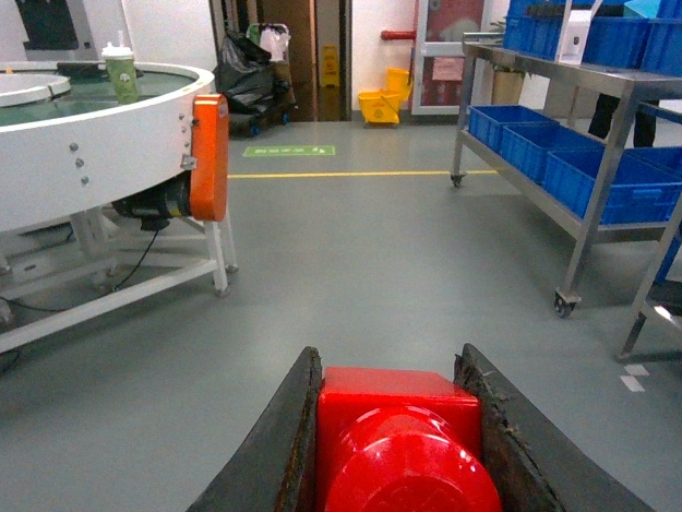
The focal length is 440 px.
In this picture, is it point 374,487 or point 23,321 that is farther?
point 23,321

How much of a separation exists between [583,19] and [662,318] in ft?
4.064

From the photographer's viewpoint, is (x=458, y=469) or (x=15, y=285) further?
(x=15, y=285)

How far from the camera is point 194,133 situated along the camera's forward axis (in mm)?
1531

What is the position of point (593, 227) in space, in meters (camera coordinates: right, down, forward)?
(0.916, -0.103, 1.575)

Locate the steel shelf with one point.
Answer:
(603, 158)

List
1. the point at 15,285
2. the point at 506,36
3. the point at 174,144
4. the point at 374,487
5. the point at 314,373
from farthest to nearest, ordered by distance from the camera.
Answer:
1. the point at 506,36
2. the point at 15,285
3. the point at 174,144
4. the point at 314,373
5. the point at 374,487

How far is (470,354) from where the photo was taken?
94mm

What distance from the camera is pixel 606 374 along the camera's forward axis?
4.923ft

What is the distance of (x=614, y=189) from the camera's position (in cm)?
154.9

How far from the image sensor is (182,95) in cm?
146.5

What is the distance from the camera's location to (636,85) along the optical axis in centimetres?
133.3

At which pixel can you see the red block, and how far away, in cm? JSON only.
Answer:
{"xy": [403, 448], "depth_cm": 6.7}

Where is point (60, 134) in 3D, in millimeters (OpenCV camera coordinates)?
(-711, -307, 1127)

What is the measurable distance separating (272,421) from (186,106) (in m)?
1.596

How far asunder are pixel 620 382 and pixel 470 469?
1.735m

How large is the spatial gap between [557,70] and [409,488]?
2073 millimetres

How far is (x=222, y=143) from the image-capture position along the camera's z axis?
5.155ft

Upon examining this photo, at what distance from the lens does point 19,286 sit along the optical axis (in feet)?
5.596
